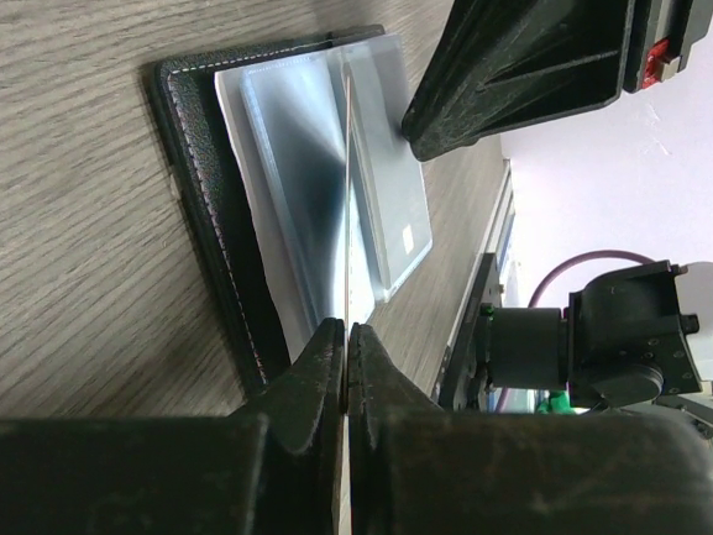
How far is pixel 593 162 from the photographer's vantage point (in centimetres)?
62.0

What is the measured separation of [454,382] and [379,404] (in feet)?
0.88

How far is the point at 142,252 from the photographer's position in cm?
11.7

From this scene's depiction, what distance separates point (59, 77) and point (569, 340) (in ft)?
1.17

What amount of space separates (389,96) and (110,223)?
132mm

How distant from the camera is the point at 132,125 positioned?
0.12 metres

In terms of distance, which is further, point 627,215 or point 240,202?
point 627,215

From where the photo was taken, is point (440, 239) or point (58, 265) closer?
point (58, 265)

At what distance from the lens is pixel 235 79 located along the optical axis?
133 millimetres

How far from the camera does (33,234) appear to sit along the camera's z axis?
9.4cm

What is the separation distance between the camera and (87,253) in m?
0.10

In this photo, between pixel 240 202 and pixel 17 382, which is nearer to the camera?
pixel 17 382

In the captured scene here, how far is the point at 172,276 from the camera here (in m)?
0.12

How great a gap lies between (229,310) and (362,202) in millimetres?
72

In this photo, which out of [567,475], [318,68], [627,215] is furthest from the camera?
[627,215]

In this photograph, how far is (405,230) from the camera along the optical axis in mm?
223

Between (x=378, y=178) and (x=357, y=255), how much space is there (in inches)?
1.21

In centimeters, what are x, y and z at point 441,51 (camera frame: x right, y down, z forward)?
(3.1, -7.9, 19.6)

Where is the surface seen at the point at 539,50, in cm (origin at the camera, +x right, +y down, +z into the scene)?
(6.5, -7.7, 19.0)

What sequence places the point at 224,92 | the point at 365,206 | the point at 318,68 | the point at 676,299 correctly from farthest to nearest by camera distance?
1. the point at 676,299
2. the point at 365,206
3. the point at 318,68
4. the point at 224,92

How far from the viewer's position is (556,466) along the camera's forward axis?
3.2 centimetres

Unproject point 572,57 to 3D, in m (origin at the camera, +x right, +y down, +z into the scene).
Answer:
(0.076, -0.074, 0.188)

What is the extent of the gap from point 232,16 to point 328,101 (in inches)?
1.55
